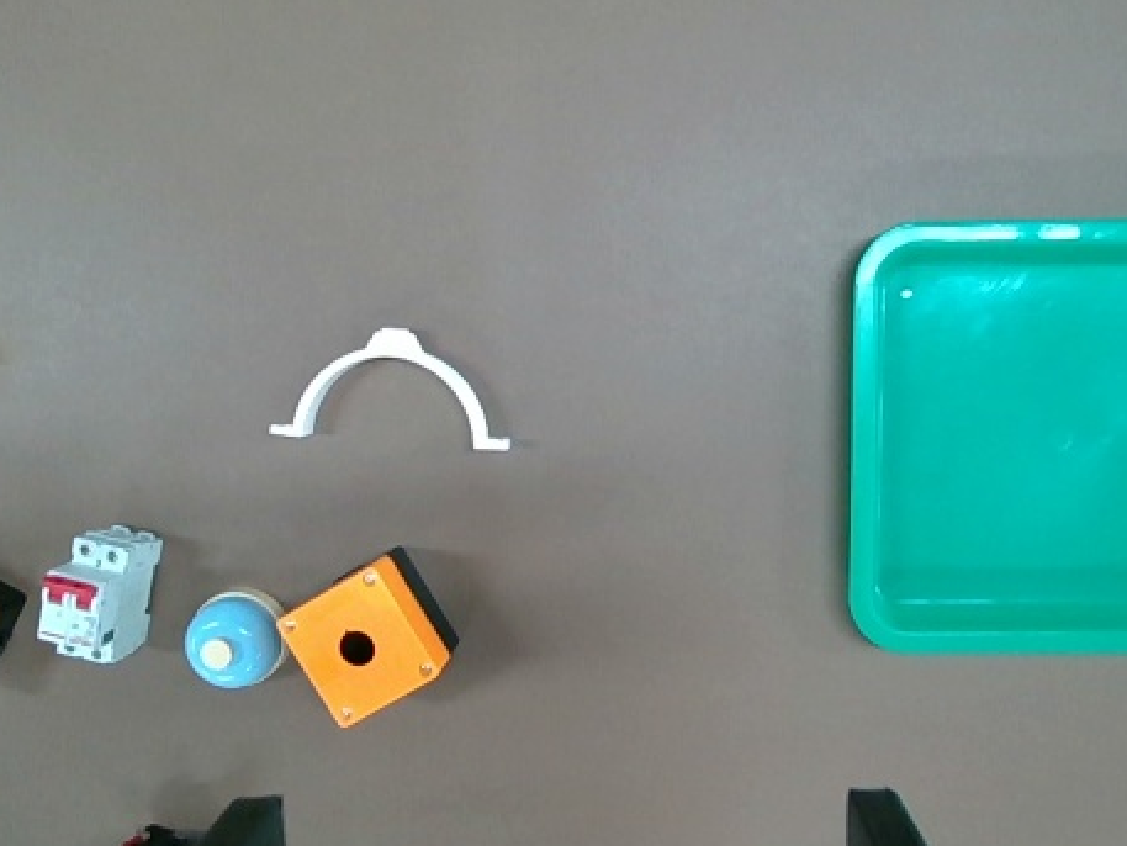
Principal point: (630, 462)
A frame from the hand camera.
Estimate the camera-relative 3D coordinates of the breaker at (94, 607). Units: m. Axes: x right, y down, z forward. -0.321, 0.087, 0.568
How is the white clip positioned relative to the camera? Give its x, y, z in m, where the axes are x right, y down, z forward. -0.149, -0.076, 0.596
